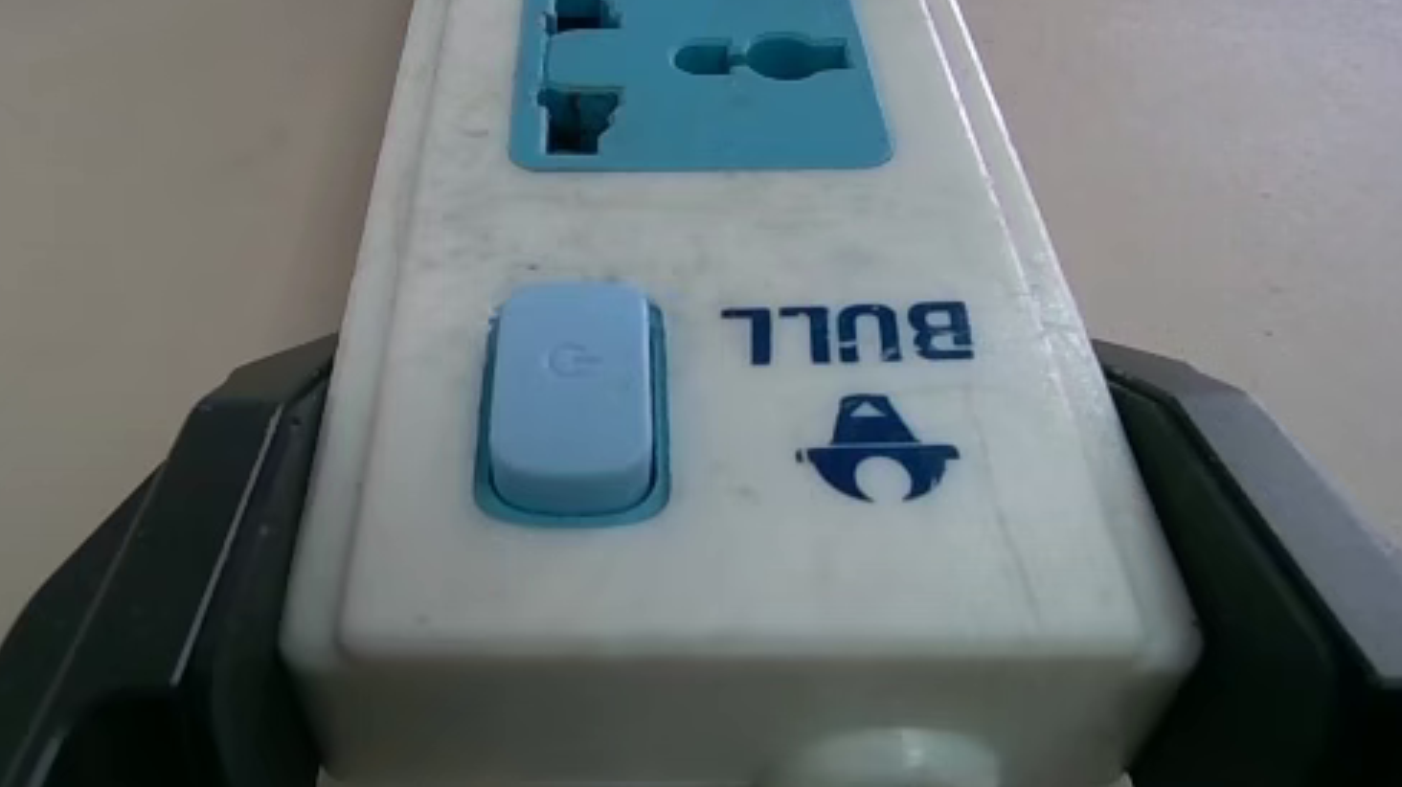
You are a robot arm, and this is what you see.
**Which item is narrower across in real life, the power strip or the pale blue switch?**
the pale blue switch

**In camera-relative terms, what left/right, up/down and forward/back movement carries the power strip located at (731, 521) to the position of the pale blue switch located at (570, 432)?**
left: 1.0 centimetres; up: 0.6 centimetres; forward: 0.1 centimetres

